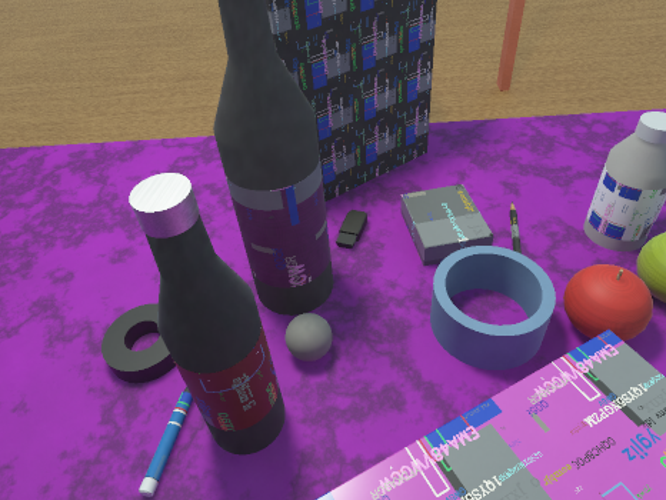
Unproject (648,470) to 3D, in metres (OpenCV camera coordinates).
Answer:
(0.173, 0.121, 0.291)

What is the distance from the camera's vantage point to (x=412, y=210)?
52.2 centimetres

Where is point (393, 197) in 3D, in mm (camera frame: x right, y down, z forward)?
(70, -61, 580)

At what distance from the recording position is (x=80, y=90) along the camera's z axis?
7.681 feet

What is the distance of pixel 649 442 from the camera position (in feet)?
0.988

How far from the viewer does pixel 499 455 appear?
0.302 m

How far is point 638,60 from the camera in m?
2.132

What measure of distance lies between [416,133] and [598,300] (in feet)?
0.951

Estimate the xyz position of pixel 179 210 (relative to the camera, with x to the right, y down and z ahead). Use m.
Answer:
(-0.073, -0.019, 0.237)

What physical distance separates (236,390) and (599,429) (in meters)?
0.219

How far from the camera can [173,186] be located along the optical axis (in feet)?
0.802

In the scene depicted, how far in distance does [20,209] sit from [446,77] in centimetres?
190.4

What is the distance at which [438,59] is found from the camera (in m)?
2.284

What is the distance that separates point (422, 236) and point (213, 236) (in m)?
0.228

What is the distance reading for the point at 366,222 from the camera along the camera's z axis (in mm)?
549

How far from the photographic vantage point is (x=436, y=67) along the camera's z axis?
87.65 inches
